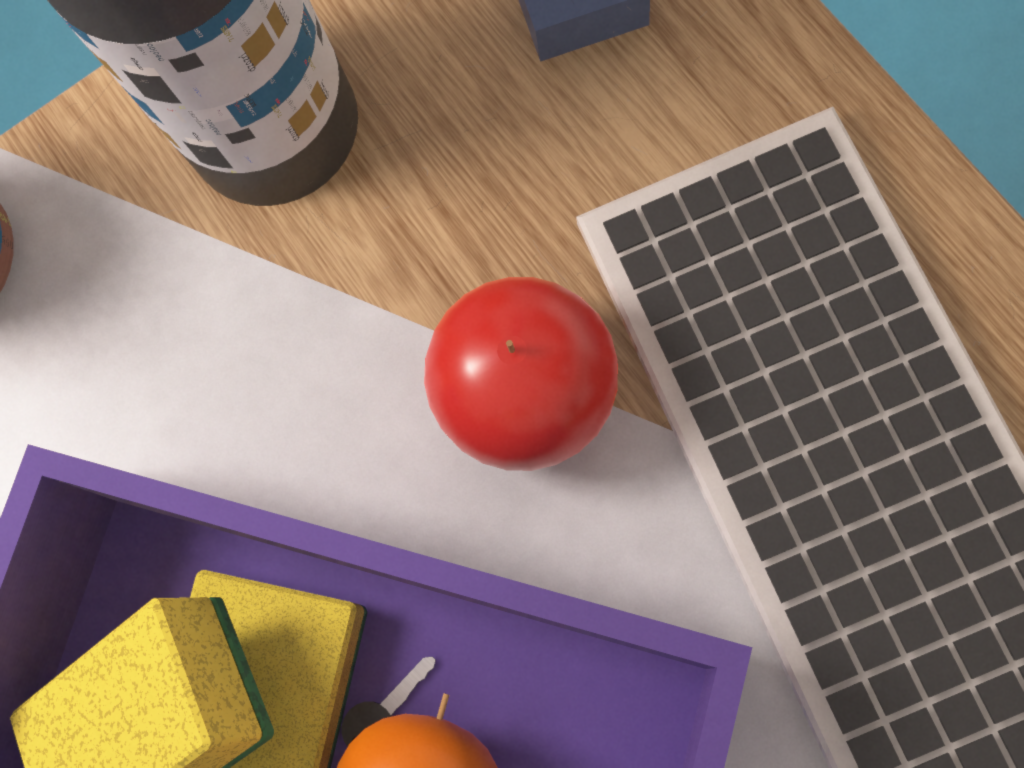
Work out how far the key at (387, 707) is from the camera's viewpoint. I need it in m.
0.515 m
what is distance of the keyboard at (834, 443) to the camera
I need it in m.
0.511 m
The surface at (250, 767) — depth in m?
0.494 m
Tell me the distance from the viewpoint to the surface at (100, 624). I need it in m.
0.540 m
